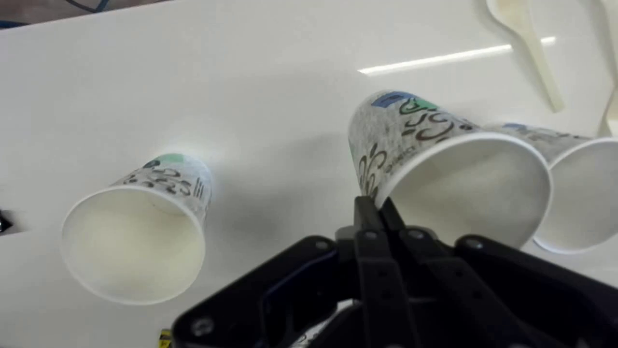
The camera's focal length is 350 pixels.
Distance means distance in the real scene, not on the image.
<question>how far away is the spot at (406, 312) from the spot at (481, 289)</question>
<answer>roughly 2.4 cm</answer>
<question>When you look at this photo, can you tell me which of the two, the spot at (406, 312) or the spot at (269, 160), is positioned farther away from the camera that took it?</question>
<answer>That's the spot at (269, 160).</answer>
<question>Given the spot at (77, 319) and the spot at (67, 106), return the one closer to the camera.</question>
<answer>It's the spot at (67, 106).</answer>
